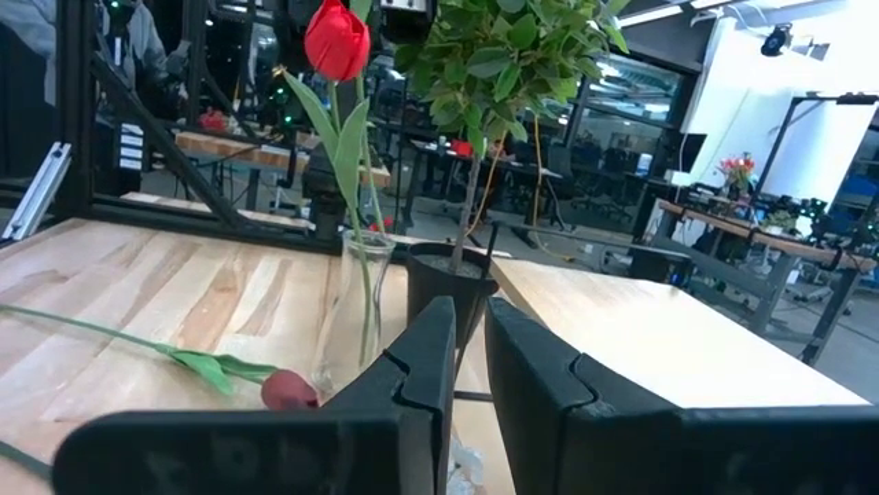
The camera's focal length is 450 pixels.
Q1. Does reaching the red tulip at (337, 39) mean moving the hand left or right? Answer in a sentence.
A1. That's left.

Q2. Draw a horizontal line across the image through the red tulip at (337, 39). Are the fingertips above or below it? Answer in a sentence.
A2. The fingertips appear below the red tulip at (337, 39) in the image.

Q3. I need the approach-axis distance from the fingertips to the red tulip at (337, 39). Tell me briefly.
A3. 20.8 cm along the approach axis.

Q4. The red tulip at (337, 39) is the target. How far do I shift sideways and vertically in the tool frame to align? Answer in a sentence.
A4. Shift 7.3 cm to the left and 7.8 cm up.

